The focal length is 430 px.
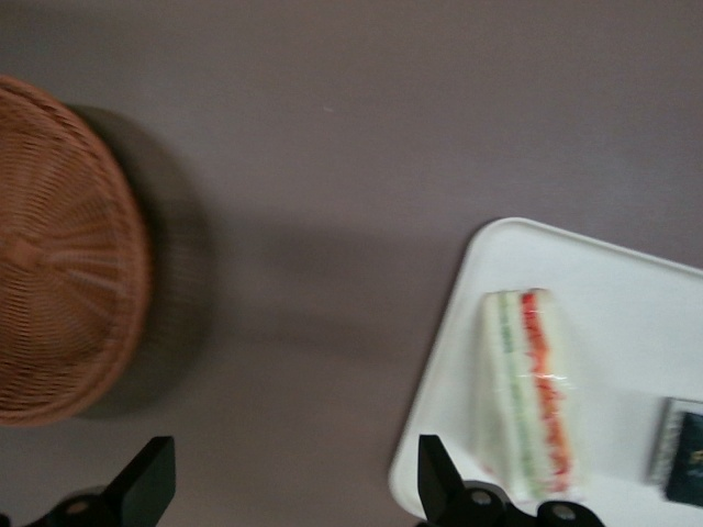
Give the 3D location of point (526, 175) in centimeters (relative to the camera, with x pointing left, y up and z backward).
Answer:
(-13.2, 7.2, -32.6)

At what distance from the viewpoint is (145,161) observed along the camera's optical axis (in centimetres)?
37.5

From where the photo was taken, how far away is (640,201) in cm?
31.5

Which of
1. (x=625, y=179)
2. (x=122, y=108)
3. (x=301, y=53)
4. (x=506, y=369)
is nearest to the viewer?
(x=506, y=369)

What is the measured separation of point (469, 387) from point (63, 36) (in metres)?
0.464

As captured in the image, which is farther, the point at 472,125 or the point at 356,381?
the point at 356,381

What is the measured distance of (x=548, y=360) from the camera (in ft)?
0.958

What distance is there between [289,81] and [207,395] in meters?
0.287

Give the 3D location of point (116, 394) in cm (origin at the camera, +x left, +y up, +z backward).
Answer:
(22.9, -12.1, -40.8)

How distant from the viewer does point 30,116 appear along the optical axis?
0.343 meters

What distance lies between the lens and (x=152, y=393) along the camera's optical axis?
0.402m

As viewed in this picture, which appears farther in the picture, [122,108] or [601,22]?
[122,108]

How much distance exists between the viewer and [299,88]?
1.137 feet

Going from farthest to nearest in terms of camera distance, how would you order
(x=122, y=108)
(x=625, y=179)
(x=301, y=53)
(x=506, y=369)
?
(x=122, y=108)
(x=301, y=53)
(x=625, y=179)
(x=506, y=369)

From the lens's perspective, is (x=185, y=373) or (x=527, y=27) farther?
(x=185, y=373)

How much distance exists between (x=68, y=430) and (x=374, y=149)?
40.4cm

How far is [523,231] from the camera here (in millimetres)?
329

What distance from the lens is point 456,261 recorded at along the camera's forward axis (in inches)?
13.49

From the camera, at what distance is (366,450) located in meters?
0.375

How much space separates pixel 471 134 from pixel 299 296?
19.3cm

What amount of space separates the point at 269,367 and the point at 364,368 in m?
0.085

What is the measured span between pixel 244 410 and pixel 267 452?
0.148ft

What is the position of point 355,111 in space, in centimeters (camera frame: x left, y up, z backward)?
(-0.1, 12.7, -34.2)
